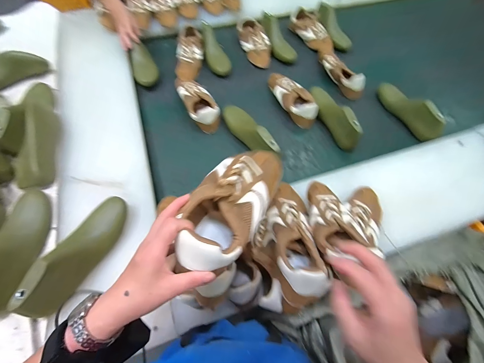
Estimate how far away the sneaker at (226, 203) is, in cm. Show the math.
Edges: (254, 151), (192, 271)
Physical size parallel to the image plane ≈ 20.5 cm
Size in pixels = sqrt((254 - 192)^2 + (271 - 151)^2) = 135 px
Focal length ≈ 230 px
Depth = focal length * physical size / size in pixels = 230 * 20.5 / 135 = 34.9 cm
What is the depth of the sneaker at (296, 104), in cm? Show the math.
Edges: (272, 73), (312, 124)
Physical size parallel to the image plane ≈ 22.7 cm
Size in pixels = sqrt((312 - 272)^2 + (124 - 73)^2) = 65 px
Depth = focal length * physical size / size in pixels = 230 * 22.7 / 65 = 80.3 cm
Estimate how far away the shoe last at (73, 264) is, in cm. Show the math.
Edges: (123, 201), (19, 315)
Physical size parallel to the image plane ≈ 33.0 cm
Size in pixels = sqrt((123 - 19)^2 + (315 - 201)^2) = 154 px
Depth = focal length * physical size / size in pixels = 230 * 33.0 / 154 = 49.3 cm
